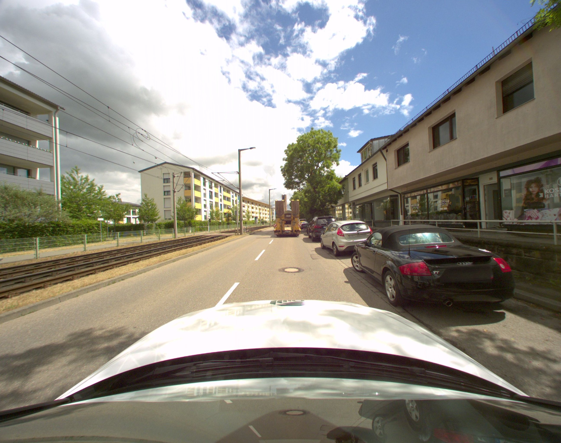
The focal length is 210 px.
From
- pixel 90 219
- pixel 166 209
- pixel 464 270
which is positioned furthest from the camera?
pixel 166 209

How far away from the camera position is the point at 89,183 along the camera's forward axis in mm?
26070

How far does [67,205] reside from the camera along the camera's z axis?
23239 mm

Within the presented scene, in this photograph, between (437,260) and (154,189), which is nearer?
(437,260)

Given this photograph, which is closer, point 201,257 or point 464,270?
point 464,270

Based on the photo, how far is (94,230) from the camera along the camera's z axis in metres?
20.0

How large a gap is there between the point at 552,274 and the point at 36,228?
2562cm

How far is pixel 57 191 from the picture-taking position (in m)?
20.5

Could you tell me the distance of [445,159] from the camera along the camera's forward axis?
9954 mm

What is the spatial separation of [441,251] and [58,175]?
30470 mm

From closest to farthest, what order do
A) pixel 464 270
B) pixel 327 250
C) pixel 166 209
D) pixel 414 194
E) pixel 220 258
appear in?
pixel 464 270 → pixel 220 258 → pixel 327 250 → pixel 414 194 → pixel 166 209

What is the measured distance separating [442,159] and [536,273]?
779 centimetres

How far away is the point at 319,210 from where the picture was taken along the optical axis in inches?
1131

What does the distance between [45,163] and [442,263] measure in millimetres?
30435

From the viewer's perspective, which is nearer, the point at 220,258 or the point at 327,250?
the point at 220,258

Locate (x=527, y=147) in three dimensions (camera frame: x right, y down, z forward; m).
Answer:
(8.18, -2.42, 7.06)

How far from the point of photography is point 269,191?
53.4 m

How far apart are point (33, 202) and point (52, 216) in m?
1.47

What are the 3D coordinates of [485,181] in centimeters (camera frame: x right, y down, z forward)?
(896, -171, 934)

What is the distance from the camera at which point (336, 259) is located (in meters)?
8.12

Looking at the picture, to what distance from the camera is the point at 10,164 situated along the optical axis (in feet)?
61.5

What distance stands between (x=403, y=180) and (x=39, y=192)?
30.4m

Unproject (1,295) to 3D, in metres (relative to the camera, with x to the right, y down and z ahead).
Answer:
(-6.83, 1.80, 5.07)
